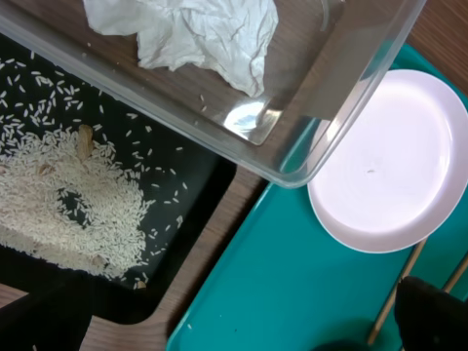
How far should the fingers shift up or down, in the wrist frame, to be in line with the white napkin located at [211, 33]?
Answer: up: 64 mm
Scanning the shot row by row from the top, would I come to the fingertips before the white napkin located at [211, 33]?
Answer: no
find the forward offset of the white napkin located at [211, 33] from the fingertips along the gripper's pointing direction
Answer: approximately 217 mm
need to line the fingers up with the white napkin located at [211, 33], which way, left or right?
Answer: left
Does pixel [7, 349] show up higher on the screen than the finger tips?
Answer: no
